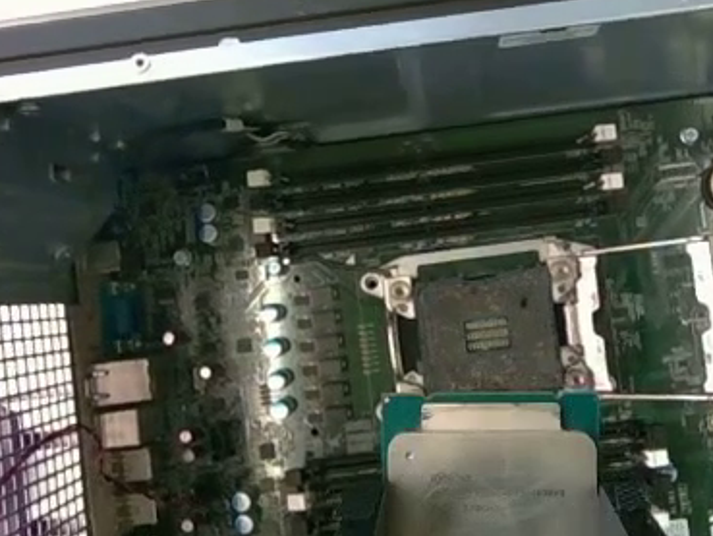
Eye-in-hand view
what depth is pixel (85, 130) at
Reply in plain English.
In camera coordinates, pixel (85, 130) has a depth of 10.9 inches.
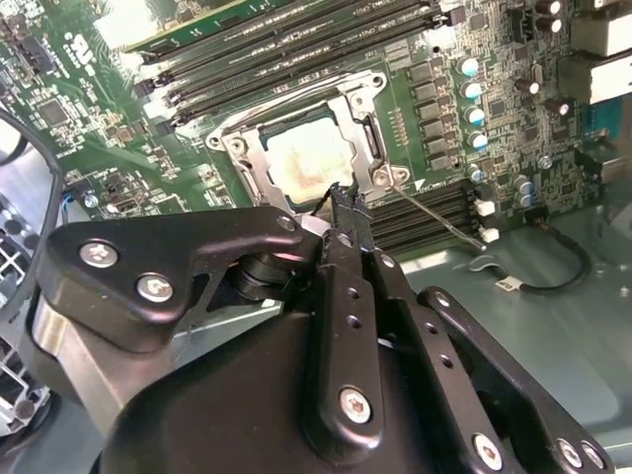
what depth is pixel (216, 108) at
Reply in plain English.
In camera coordinates, pixel (216, 108) has a depth of 8.1 inches.
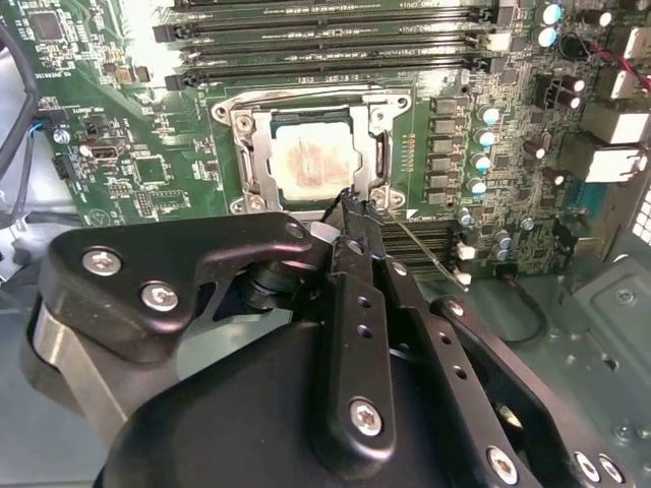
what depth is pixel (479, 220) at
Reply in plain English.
In camera coordinates, pixel (479, 220) has a depth of 9.7 inches.
